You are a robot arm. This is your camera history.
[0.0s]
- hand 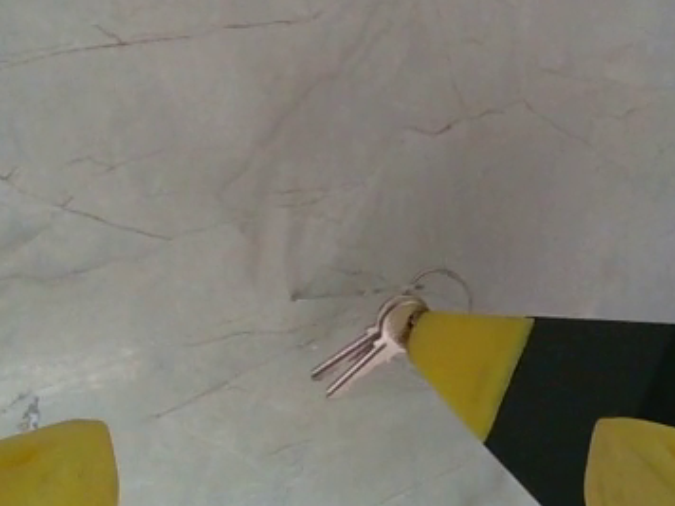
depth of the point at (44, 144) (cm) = 16.3
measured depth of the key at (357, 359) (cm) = 24.8
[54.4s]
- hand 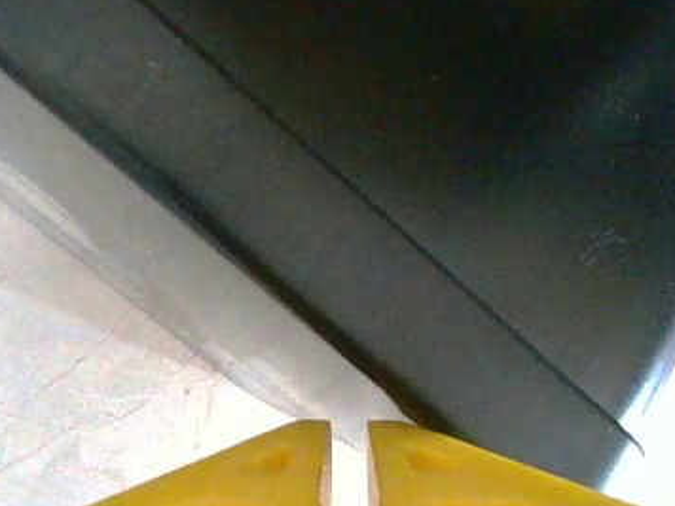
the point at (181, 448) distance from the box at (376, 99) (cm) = 18.6
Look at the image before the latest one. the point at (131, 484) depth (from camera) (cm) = 20.6
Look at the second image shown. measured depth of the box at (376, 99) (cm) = 9.4
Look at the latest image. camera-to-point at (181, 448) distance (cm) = 25.1
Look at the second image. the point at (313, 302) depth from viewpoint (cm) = 8.8
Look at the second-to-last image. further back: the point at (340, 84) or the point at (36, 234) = point at (340, 84)
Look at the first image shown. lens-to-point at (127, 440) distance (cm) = 20.1
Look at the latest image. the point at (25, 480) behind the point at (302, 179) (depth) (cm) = 14.6
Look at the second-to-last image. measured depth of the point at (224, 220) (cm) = 20.2
